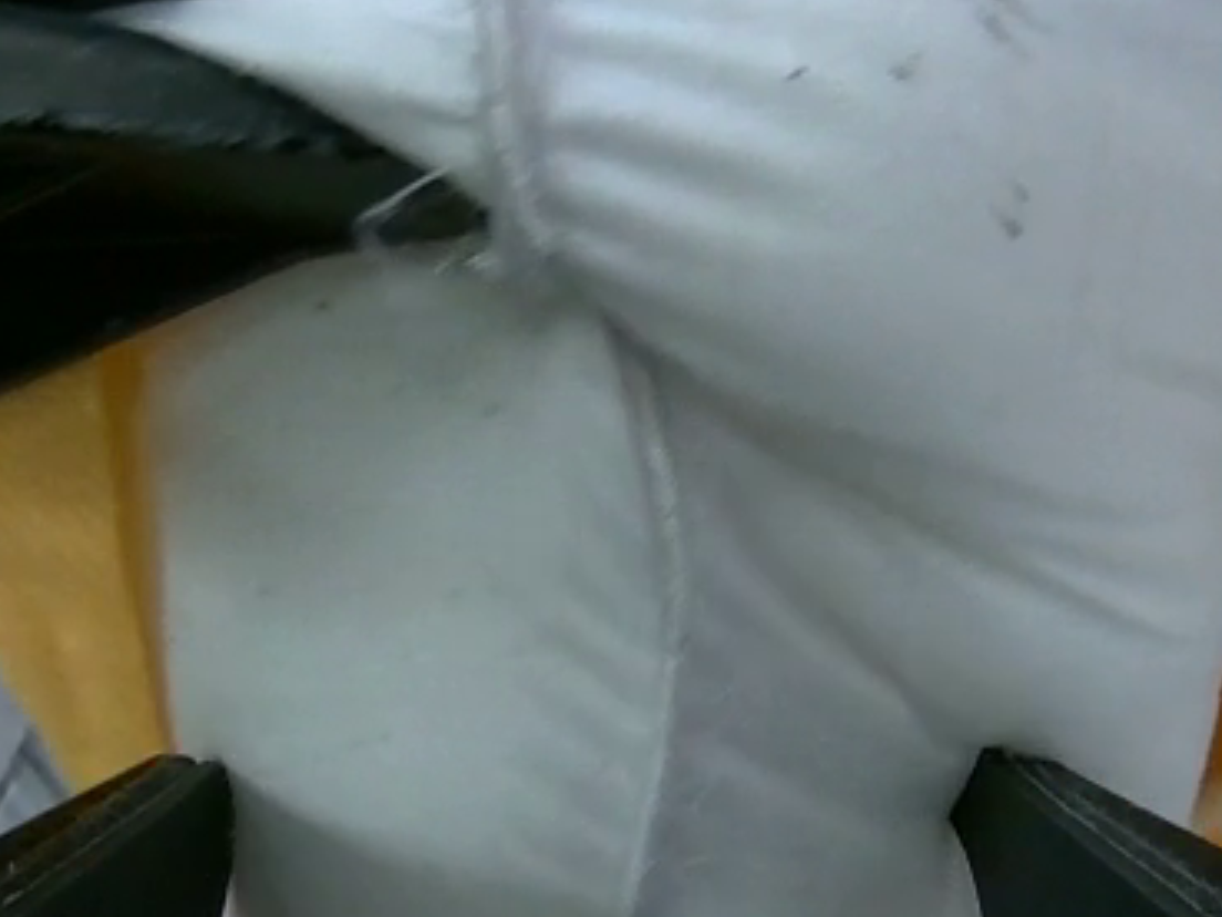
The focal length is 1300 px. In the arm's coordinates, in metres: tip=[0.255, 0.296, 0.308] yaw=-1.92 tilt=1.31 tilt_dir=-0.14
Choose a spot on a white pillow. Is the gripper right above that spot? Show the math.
White pillow: at (625, 559)
Going straight down, the gripper lands at: (574, 772)
Error right in the picture ≈ 0.024 m
Error up in the picture ≈ 0.013 m
Picture right, in the arm's axes = (cos(yaw), sin(yaw)) = (cos(-1.92), sin(-1.92)) = (-0.342, -0.940)
Picture up, in the arm's axes = (-sin(yaw), cos(yaw)) = (0.940, -0.342)
Move = error right × picture right + error up × picture up = 0.024 × (-0.342, -0.940) + 0.013 × (0.940, -0.342) = (0.004, -0.027) m
New position = tip + move = (0.255, 0.296) + (0.004, -0.027) = (0.259, 0.269) m
Distance to move = √(0.004² + (-0.027)²) = 0.027 m
Lined up (within 0.02 m)? 0.027 ≥ 0.02, so no
